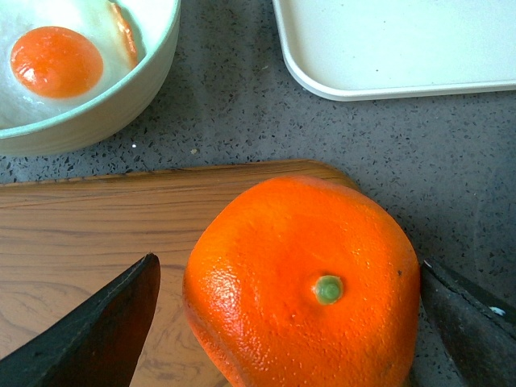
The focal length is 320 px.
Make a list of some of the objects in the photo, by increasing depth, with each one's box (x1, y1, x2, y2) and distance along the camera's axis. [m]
1. light green bowl: [0, 0, 181, 156]; 0.116 m
2. brown wooden cutting board: [0, 160, 356, 387]; 0.138 m
3. fried egg: [0, 0, 138, 129]; 0.146 m
4. white tray: [273, 0, 516, 101]; 0.198 m

